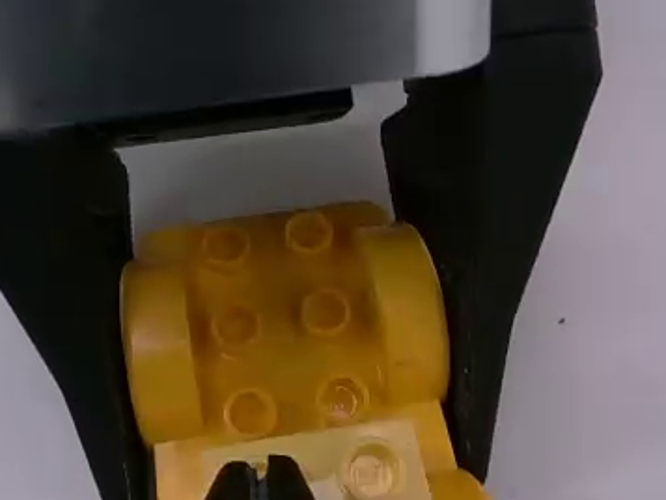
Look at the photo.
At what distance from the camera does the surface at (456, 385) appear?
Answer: Around 12.3 centimeters.
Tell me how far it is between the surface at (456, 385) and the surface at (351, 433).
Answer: Around 2.1 centimeters.
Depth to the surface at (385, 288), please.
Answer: Around 11.8 centimeters.
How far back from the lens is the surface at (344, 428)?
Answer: Around 11.3 centimeters.
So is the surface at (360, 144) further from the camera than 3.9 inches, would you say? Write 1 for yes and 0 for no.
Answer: 1
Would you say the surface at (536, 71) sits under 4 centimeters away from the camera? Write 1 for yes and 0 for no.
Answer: 0
